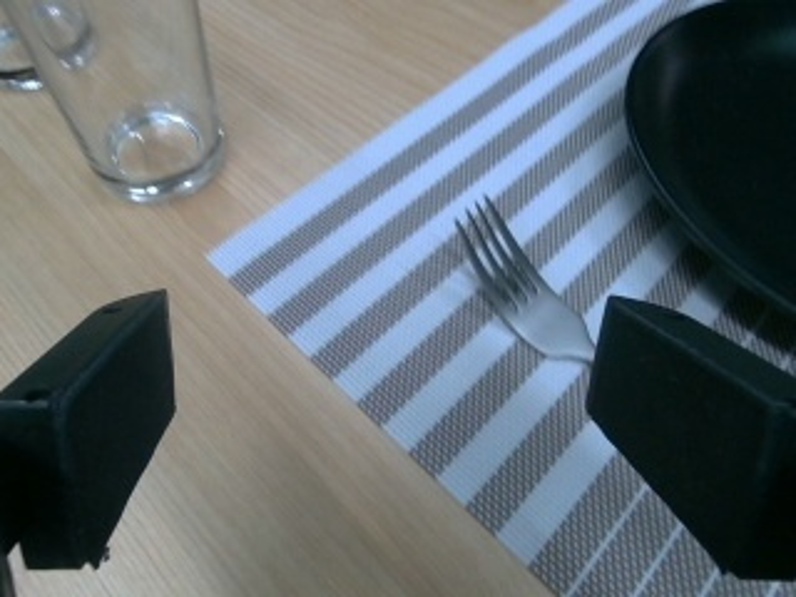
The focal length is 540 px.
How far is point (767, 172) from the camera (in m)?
0.225
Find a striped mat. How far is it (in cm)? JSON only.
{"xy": [399, 337], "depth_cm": 19.2}
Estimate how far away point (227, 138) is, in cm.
24.6
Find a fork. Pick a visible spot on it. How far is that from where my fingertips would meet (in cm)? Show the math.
Where the fingertips would meet: at (370, 329), depth ~ 11.2 cm
Fork: at (521, 289), depth ~ 19.7 cm
Forward = object depth - fingertip depth = 19.7 - 11.2 = 8.5 cm
Right of the fingertips ~ 6.2 cm
Down from the fingertips ~ -0.9 cm
Distance = sqrt(forward**2 + right**2 + down**2) = sqrt(8.5**2 + 6.2**2 + (-0.9)**2) = 10.6 cm
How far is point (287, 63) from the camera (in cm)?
27.5
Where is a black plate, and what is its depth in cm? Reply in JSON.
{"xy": [772, 150], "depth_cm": 23.2}
